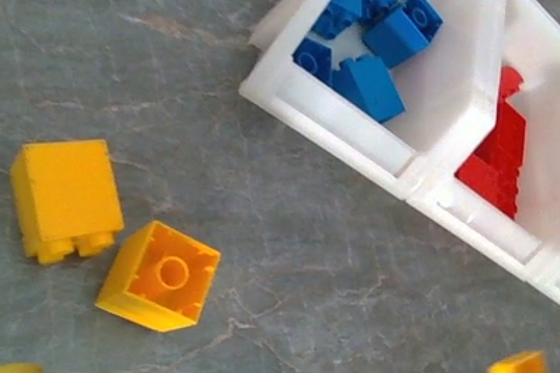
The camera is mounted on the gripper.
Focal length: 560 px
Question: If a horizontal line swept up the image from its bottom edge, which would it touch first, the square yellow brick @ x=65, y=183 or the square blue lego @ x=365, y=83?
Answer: the square yellow brick

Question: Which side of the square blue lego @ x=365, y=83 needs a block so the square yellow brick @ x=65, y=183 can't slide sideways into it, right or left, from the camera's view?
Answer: left

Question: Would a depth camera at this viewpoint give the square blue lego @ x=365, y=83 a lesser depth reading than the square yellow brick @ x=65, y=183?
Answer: no

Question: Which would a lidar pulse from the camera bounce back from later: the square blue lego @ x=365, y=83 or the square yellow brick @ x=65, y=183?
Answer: the square blue lego

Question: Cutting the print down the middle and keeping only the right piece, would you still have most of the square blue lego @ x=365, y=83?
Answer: yes

